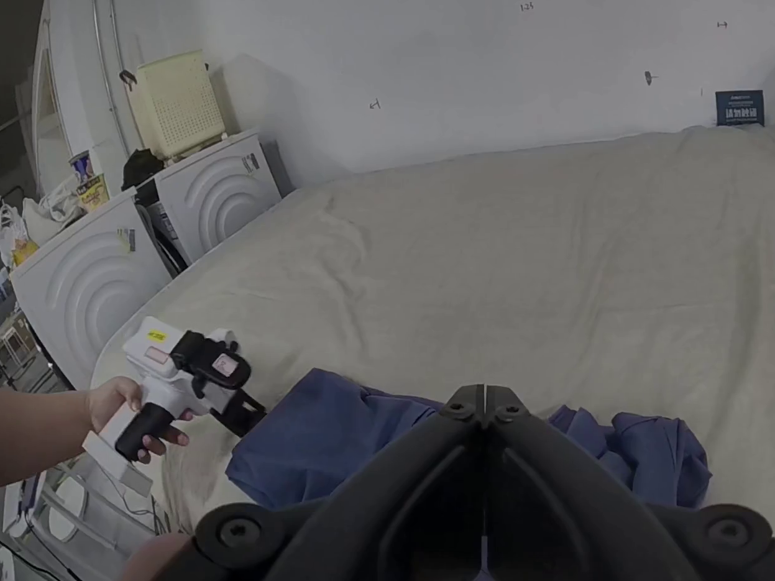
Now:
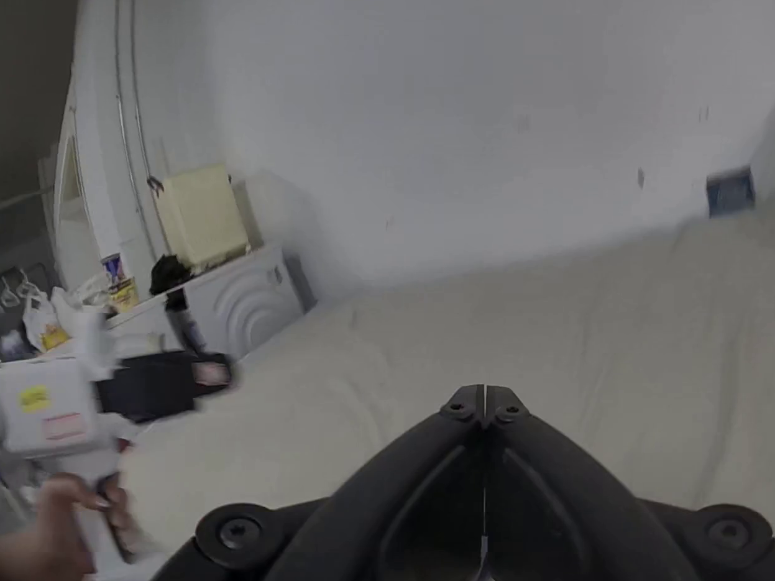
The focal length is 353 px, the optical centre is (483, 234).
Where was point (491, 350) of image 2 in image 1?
[477, 232]
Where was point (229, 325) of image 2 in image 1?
[202, 215]
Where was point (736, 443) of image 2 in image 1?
[758, 355]
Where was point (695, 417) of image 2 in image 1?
[710, 319]
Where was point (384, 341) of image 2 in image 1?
[361, 223]
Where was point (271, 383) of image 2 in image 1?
[239, 271]
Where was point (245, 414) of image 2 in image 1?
[209, 305]
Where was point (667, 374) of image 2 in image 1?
[676, 270]
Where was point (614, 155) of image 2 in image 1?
[623, 48]
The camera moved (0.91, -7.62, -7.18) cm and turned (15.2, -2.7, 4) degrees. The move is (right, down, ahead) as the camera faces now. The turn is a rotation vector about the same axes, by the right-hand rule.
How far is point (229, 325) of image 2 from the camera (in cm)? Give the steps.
Match in image 1: (202, 215)
Lens distortion: too large to triangulate
Estimated depth ≈ 117.4 cm
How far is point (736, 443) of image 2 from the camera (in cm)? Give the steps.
Match in image 1: (758, 355)
Lens distortion: too large to triangulate
Estimated depth ≈ 30.4 cm
